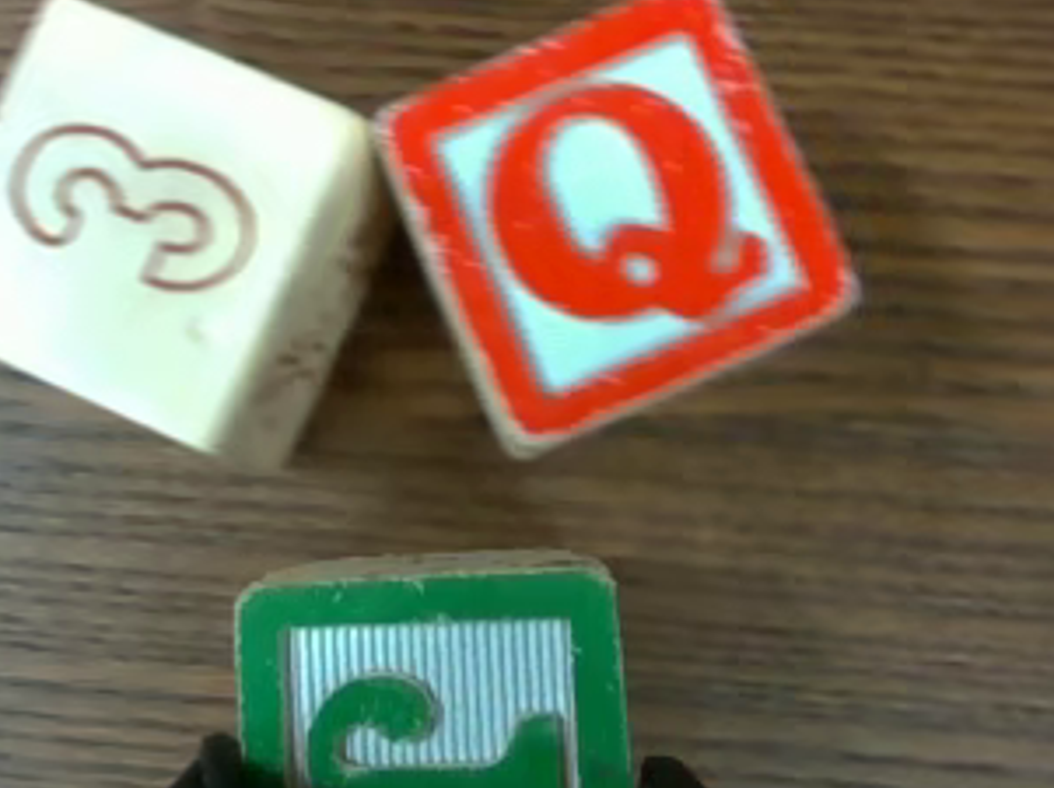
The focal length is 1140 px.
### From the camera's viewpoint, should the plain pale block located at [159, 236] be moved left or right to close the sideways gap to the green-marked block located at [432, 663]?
Right

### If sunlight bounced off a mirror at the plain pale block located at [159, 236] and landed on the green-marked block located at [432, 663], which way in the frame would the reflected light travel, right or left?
Right

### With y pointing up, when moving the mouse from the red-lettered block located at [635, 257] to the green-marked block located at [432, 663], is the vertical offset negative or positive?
Negative

